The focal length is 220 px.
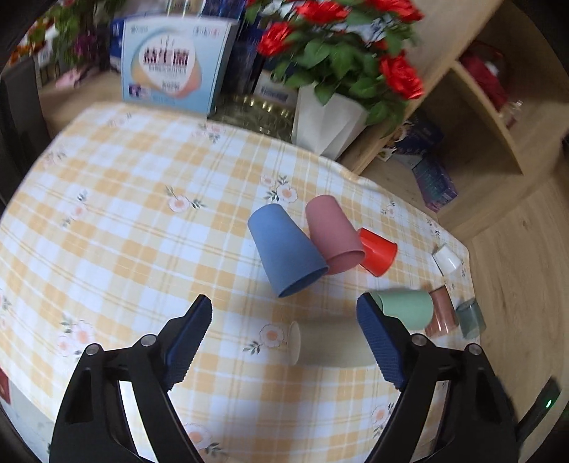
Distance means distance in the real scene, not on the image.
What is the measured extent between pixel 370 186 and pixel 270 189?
24.4cm

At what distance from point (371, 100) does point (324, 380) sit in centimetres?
41.8

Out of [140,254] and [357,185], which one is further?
[357,185]

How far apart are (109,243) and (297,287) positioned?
0.258 meters

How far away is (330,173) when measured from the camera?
1.395 ft

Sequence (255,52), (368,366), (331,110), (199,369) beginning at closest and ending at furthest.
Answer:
(199,369)
(368,366)
(331,110)
(255,52)

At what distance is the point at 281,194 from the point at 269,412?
1.065 feet

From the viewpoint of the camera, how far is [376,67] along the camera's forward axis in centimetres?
21.8

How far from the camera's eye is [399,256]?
0.408 m

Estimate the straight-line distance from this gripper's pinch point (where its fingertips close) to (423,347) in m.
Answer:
0.086

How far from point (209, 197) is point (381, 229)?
1.100 ft

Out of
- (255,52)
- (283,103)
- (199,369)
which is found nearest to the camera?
(199,369)

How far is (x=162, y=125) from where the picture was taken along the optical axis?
0.348 metres

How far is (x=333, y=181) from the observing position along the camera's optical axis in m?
0.421

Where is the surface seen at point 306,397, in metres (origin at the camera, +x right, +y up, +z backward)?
(0.030, -0.203, -0.223)

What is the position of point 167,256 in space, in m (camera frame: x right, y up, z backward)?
(-0.146, -0.025, -0.248)

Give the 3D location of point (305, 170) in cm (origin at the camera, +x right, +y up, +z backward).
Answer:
(4.3, 12.9, -41.0)

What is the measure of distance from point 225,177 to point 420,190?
0.672m

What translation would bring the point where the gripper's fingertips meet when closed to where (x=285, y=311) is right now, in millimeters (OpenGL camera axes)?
(3, -61, -142)

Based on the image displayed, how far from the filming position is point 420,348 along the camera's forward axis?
6.4 centimetres

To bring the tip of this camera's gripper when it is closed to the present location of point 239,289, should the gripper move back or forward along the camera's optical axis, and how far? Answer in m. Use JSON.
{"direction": "forward", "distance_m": 0.134}

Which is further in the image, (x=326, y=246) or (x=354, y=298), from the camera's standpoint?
(x=354, y=298)

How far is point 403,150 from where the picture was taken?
2.145 ft

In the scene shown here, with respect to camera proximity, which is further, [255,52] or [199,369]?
[255,52]

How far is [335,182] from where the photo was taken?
0.422m

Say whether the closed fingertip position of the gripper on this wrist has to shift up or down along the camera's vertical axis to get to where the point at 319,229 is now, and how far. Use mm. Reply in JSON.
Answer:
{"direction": "up", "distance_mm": 45}

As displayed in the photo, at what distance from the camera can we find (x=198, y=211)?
29.4cm
